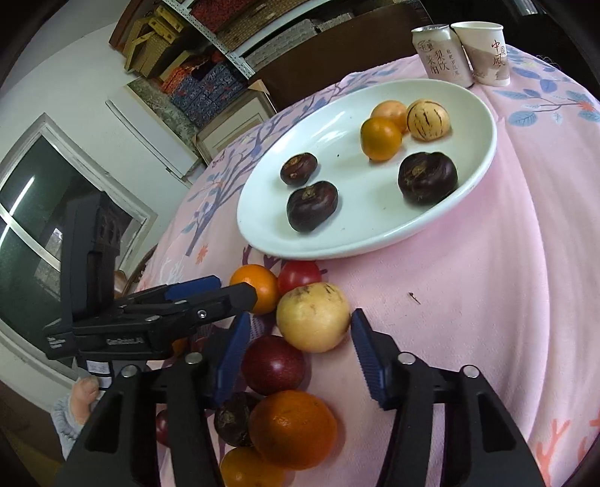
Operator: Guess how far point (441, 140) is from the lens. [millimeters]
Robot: Looks like 152 millimeters.
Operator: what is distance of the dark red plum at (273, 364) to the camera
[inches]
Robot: It's 4.4 inches away.
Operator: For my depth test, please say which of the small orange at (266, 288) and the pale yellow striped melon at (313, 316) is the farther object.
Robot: Farther: the small orange
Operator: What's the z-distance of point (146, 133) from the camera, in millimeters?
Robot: It's about 1059 millimeters away.
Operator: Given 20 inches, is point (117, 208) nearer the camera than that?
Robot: no
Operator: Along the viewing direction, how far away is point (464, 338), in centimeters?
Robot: It's roughly 8.8 centimeters from the lens.
